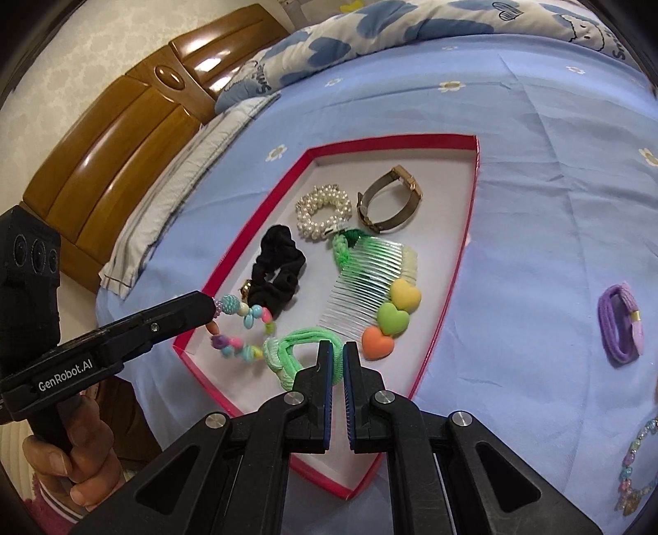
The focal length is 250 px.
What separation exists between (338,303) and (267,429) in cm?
12.5

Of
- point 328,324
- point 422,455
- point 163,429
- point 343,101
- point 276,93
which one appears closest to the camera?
point 422,455

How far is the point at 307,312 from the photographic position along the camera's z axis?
0.632ft

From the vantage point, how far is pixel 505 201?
162 millimetres

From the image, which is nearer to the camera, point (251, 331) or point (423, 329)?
point (423, 329)

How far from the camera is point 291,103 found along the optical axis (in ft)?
1.77

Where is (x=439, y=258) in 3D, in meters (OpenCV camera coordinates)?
(0.073, -0.017, 0.166)

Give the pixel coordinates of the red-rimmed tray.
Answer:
(452, 270)

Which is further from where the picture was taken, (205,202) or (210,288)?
(205,202)

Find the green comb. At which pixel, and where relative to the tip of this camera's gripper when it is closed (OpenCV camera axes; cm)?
[370, 271], offset (2.3, -4.3, 3.6)

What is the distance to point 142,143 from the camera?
658mm

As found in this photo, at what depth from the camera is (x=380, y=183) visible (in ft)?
0.72

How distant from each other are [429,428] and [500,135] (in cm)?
28.0

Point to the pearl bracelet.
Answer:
[323, 212]

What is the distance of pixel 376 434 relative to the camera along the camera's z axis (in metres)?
0.07

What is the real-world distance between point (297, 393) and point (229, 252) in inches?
7.86

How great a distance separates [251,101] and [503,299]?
85.1 centimetres

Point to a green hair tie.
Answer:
(300,350)

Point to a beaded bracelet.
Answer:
(241, 325)

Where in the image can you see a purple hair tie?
(621, 325)

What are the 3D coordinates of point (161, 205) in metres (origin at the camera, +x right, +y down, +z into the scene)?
(-0.426, -0.189, 0.495)

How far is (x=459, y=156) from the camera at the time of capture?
201 mm

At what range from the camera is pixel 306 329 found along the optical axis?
14.7cm
